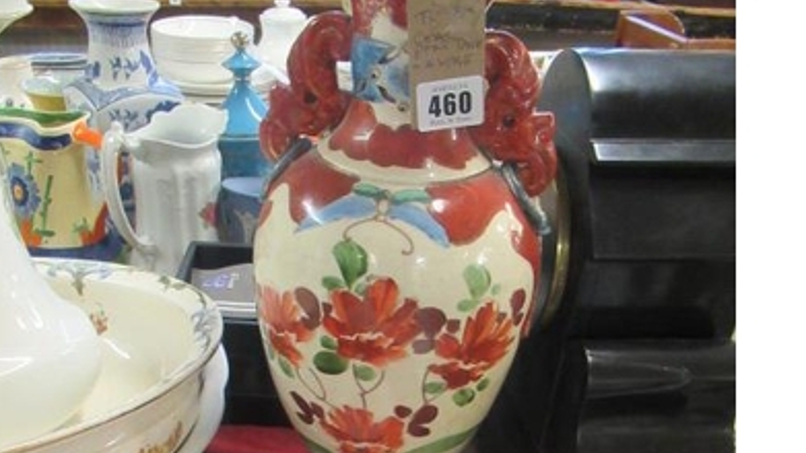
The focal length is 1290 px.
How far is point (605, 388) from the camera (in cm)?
91.4
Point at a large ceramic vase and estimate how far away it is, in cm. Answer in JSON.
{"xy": [403, 204], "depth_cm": 82.3}
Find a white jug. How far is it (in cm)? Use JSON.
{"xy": [165, 182], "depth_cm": 117.5}
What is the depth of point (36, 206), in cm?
121.2
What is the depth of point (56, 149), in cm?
118.4
